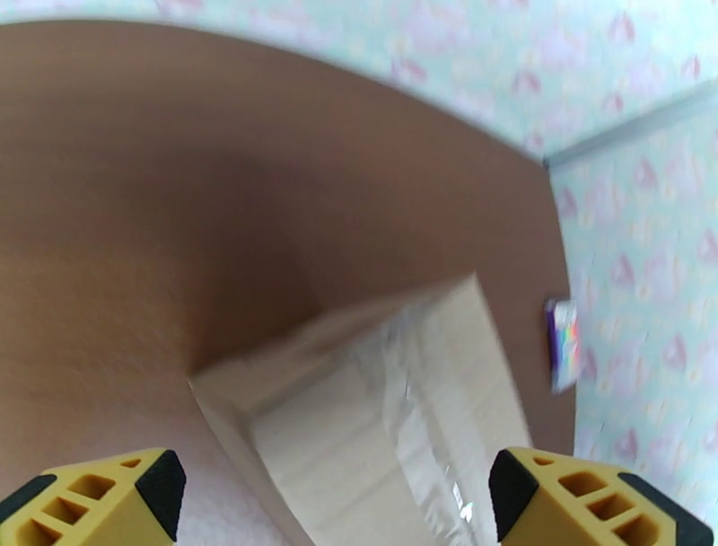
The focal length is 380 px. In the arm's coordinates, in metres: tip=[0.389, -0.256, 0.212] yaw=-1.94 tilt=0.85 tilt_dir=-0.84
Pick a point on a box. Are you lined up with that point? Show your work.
Box: pixel (360, 421)
Spot straight below the gripper: (294, 445)
Error right in the image ≈ 0.026 m
Error up in the image ≈ 0.008 m
Image right, in the arm's axes = (cos(yaw), sin(yaw)) = (cos(-1.94), sin(-1.94)) = (-0.361, -0.933)
Image up, in the arm's axes = (-sin(yaw), cos(yaw)) = (0.933, -0.361)
Move = error right · image right + error up · image up = 0.026 · (-0.361, -0.933) + 0.008 · (0.933, -0.361) = (-0.002, -0.027) m
New position = tip + move = (0.389, -0.256) + (-0.002, -0.027) = (0.387, -0.283) m
Length of the move = √((-0.002)² + (-0.027)²) = 0.027 m
Lined up (within 0.02 m)? 0.027 ≥ 0.02, so no
